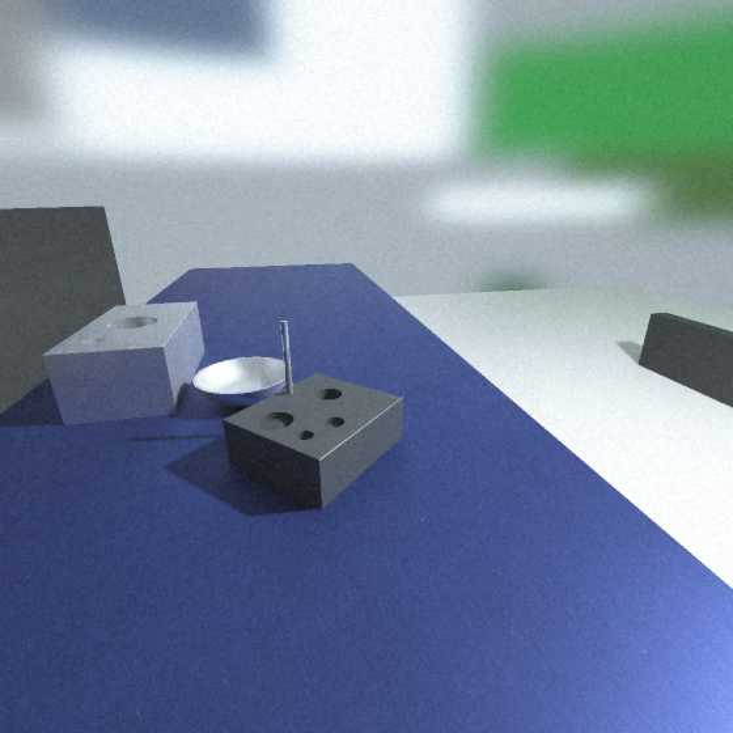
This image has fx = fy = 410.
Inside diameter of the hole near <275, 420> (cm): 2.7
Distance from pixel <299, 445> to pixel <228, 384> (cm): 20.7
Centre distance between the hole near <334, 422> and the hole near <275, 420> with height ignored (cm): 4.4
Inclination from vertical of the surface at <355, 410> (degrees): 90
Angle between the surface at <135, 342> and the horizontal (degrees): 1
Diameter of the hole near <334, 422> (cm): 1.6
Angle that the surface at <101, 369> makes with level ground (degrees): 90
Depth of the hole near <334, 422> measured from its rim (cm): 0.5
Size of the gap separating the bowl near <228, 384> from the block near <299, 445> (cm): 3.3
